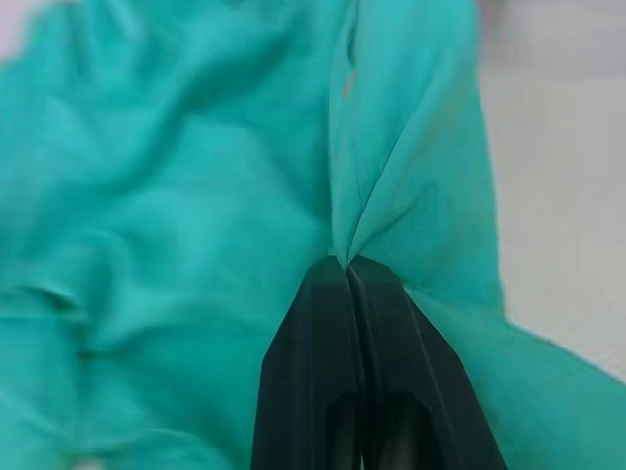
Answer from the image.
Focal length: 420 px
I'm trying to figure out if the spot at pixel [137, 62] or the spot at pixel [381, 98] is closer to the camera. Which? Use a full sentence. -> Of the two, the spot at pixel [137, 62] and the spot at pixel [381, 98], the one nearest the camera is the spot at pixel [381, 98].
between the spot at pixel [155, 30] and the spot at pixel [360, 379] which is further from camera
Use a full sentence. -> Of the spot at pixel [155, 30] and the spot at pixel [360, 379], the one with the larger depth is the spot at pixel [155, 30].
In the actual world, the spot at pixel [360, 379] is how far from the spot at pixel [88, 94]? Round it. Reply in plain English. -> Straight-line distance, the spot at pixel [360, 379] to the spot at pixel [88, 94]: 0.19 meters.
